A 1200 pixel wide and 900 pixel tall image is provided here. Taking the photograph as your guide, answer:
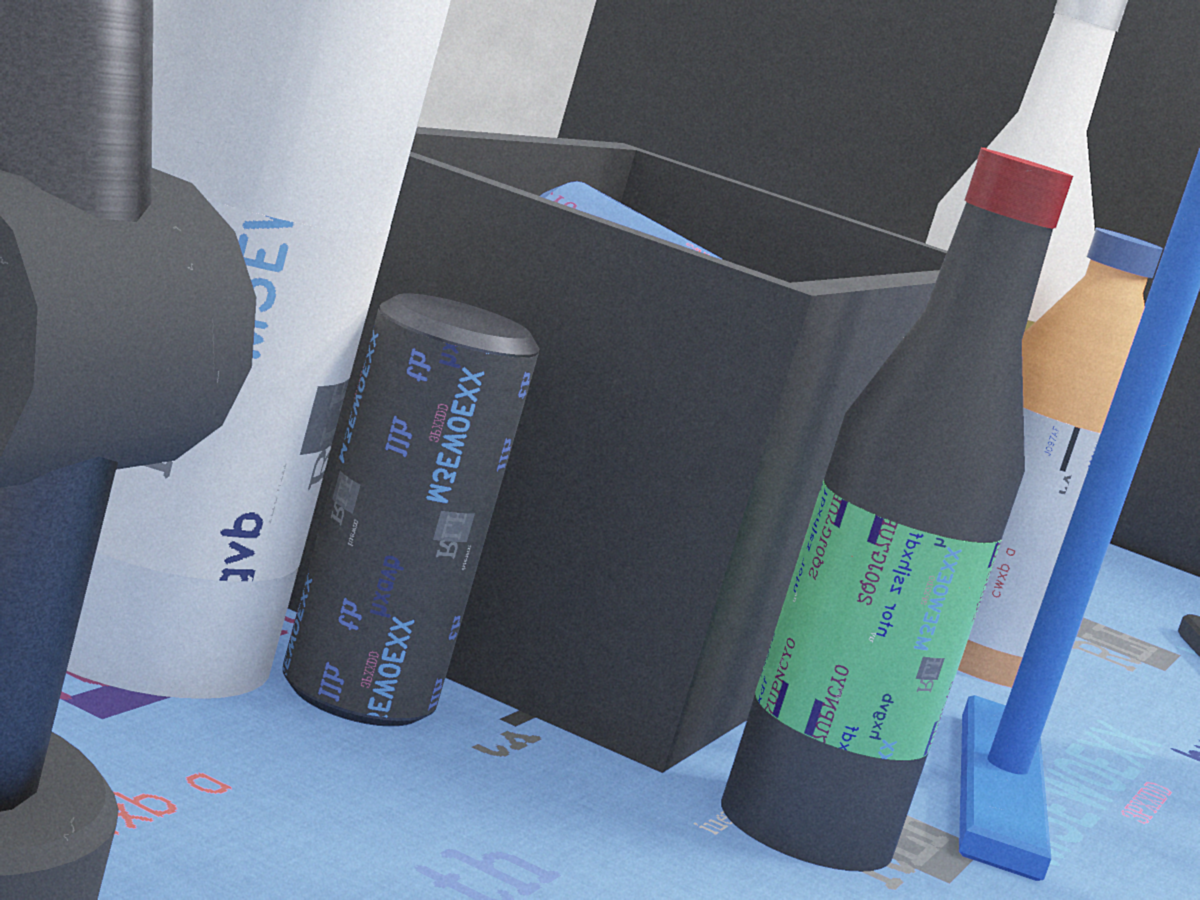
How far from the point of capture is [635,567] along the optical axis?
74.6 centimetres

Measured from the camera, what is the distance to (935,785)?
0.820m

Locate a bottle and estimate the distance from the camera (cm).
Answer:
[900, 547], 68.7 cm

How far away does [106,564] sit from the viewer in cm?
68.0

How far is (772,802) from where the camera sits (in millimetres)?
712

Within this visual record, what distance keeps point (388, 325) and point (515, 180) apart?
0.252 meters

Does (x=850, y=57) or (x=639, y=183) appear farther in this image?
(x=850, y=57)

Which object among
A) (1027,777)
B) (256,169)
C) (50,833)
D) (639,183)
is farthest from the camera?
(639,183)

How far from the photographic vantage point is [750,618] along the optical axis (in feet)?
2.565

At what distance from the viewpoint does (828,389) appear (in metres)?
0.769

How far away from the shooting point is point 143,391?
482mm

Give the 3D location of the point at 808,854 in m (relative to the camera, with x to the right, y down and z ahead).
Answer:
(0.067, 0.130, 0.710)

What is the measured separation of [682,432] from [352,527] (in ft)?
0.377

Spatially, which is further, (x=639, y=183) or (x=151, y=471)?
(x=639, y=183)

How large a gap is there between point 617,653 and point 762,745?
0.210ft

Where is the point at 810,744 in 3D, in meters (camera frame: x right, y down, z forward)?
(0.067, 0.094, 0.705)

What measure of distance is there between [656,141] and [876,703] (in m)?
0.809

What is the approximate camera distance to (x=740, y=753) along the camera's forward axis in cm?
73.0
